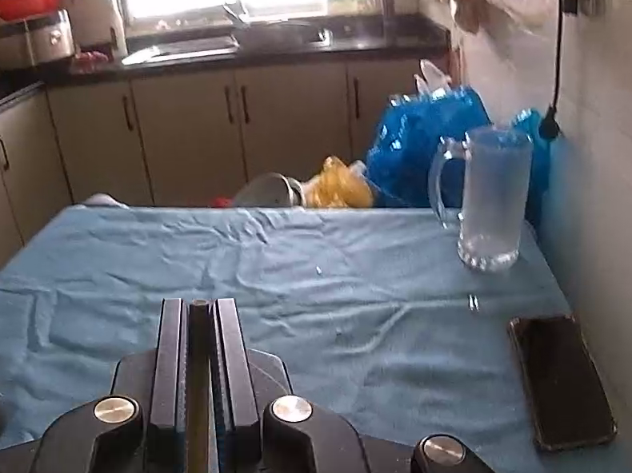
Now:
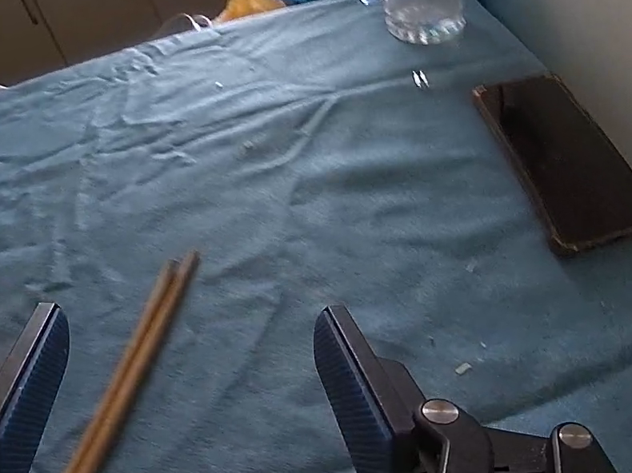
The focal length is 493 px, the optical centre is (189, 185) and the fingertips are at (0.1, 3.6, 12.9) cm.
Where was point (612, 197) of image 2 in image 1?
[586, 415]
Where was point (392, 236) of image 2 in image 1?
[430, 421]
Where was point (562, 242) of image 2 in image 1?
[542, 442]
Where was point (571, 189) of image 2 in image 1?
[559, 407]
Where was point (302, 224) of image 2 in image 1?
[369, 401]
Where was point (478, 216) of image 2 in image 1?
[490, 417]
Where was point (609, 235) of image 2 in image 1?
[576, 442]
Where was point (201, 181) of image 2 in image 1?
[298, 352]
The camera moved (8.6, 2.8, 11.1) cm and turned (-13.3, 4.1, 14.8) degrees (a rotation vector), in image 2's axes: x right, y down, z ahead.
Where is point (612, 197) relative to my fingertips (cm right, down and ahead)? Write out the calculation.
Match in image 1: (586, 415)
Lens distortion: too large to triangulate
Depth by eye ≈ 20.6 cm
Right of the camera ≈ 24.5 cm
Down from the camera ≈ 0.7 cm
From the fingertips = (right, down, depth) - fingertips = (24.5, 0.7, 20.6) - (0.1, 3.6, 12.9) = (24.4, -2.9, 7.7) cm
Would the fingertips close on that exact spot? no
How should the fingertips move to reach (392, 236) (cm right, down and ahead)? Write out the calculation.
Match in image 1: (430, 421)
Lens distortion: too large to triangulate
Depth by eye ≈ 26.1 cm
Right of the camera ≈ 11.5 cm
Down from the camera ≈ 2.9 cm
From the fingertips = (right, down, depth) - fingertips = (11.5, 2.9, 26.1) - (0.1, 3.6, 12.9) = (11.4, -0.7, 13.2) cm
Would the fingertips close on that exact spot? no
